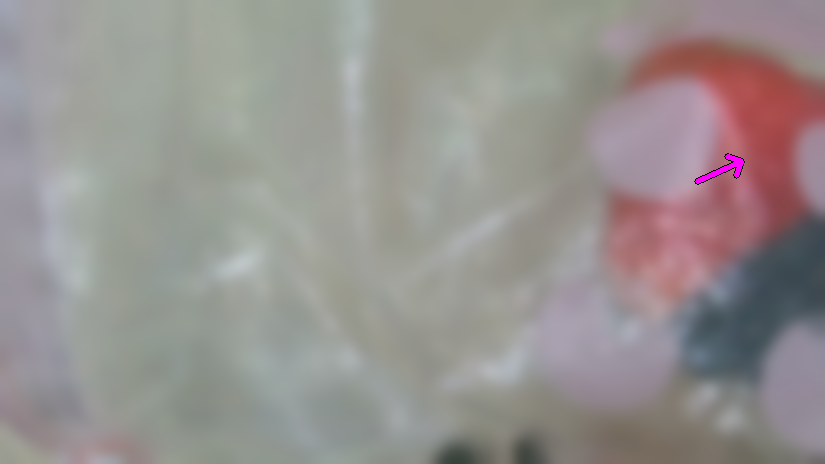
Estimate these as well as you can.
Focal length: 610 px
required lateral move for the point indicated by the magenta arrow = right
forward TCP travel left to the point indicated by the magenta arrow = 2.5 cm
